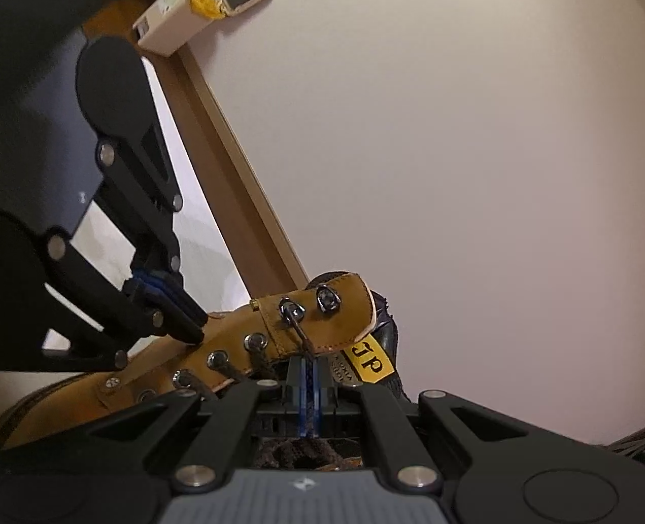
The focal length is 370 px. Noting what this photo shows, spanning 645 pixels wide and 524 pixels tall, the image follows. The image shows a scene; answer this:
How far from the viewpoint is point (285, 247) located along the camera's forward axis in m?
2.12

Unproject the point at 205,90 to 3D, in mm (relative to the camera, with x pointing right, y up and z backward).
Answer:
(-684, 1025, -2001)

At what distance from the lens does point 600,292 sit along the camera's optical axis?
159.7 centimetres

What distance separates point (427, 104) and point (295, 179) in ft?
2.64

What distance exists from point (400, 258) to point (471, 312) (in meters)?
0.48

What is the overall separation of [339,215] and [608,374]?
1.84 metres

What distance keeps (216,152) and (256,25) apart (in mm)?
826

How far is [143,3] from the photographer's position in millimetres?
1731

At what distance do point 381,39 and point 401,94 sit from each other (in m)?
0.32

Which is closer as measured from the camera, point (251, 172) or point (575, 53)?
point (575, 53)

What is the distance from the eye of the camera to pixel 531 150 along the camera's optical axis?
62.36 inches

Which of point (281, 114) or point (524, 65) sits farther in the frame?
point (281, 114)

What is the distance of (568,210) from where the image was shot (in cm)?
157.9

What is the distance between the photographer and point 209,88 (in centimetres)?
203.8

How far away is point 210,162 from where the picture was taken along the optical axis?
1773 mm

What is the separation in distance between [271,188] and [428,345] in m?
1.23

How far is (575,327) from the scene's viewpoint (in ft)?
5.53

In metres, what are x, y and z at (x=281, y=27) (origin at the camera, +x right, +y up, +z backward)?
(-0.216, 1.323, -1.822)

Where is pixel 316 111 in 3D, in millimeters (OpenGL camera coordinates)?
(-27, 791, -1885)

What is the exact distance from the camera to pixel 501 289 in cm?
178.9
